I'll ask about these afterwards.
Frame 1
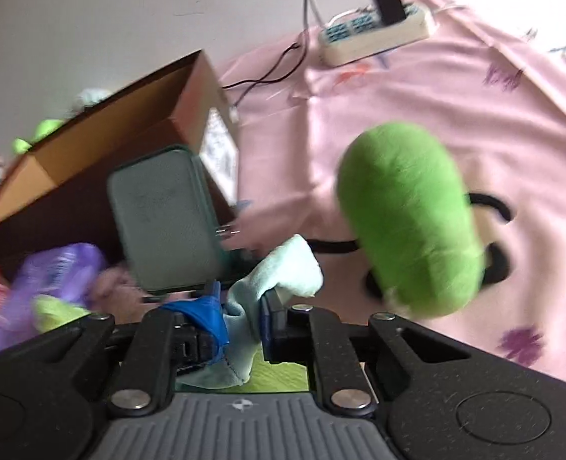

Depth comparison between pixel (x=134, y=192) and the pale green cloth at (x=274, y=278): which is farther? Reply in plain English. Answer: Pixel (x=134, y=192).
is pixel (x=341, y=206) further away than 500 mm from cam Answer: No.
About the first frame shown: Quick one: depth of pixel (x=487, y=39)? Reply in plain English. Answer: That's 370 mm.
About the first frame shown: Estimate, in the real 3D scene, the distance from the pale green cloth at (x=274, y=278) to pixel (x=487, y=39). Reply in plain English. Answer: My estimate is 431 mm.
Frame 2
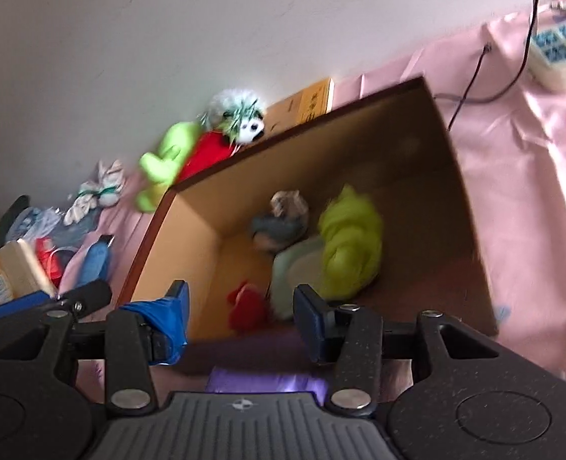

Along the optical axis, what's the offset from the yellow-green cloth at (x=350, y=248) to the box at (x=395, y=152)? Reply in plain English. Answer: That's about 66 mm.
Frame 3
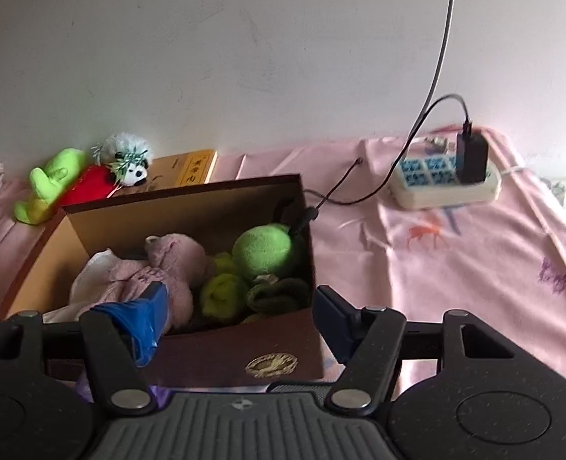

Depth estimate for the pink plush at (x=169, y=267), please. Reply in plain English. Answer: 351 mm or so.
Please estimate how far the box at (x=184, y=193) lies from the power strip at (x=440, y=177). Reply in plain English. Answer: Somewhere around 356 mm.
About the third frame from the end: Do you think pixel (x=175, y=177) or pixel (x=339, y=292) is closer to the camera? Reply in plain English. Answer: Going with pixel (x=175, y=177).
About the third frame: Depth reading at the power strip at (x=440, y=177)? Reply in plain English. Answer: Estimated at 506 mm.
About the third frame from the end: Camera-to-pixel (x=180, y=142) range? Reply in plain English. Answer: Close to 270 mm.
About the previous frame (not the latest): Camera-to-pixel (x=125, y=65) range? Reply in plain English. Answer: That's 632 mm.
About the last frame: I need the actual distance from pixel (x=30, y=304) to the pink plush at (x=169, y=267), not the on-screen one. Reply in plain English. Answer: About 178 mm.
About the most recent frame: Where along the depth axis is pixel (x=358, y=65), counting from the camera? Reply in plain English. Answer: It's 603 mm away.
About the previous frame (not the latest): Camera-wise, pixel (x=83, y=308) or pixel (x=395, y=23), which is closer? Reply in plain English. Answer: The closer one is pixel (x=83, y=308).
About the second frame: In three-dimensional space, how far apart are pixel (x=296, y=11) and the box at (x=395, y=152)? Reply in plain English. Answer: Straight line: 320 mm.
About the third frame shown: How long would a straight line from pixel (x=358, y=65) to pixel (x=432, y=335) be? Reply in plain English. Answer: It comes to 609 mm.
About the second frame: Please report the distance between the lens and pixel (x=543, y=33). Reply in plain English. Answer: I'd say 323 mm.
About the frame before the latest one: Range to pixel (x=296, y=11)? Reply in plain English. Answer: Looks like 515 mm.
